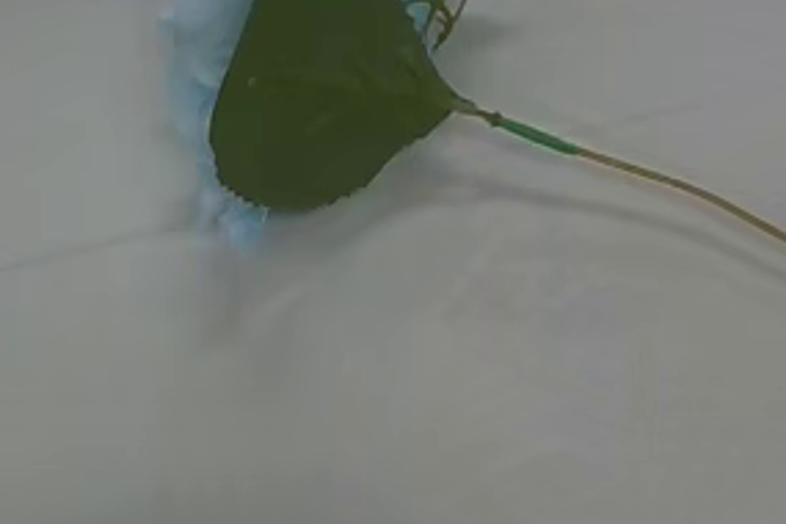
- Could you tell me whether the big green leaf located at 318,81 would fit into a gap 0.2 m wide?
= yes
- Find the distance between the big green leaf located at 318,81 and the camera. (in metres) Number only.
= 0.371
